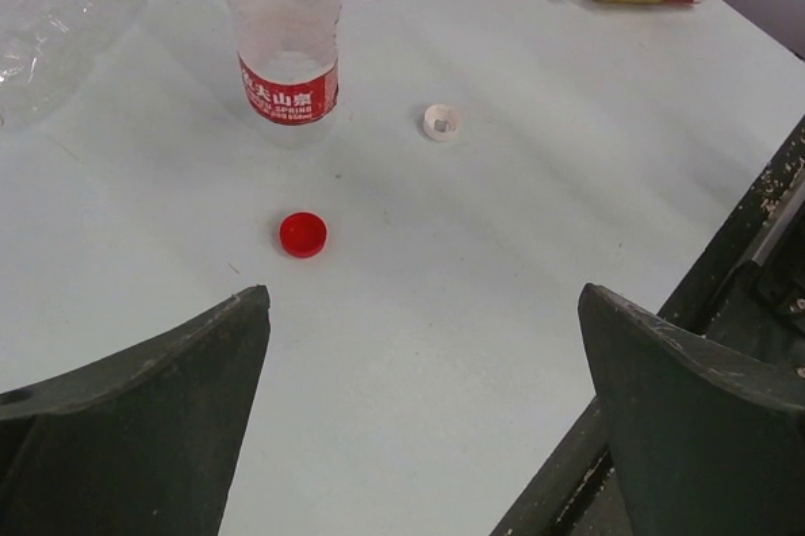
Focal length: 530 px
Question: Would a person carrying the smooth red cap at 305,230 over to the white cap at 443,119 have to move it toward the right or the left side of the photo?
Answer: right

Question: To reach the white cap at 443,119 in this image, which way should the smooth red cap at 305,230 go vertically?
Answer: up

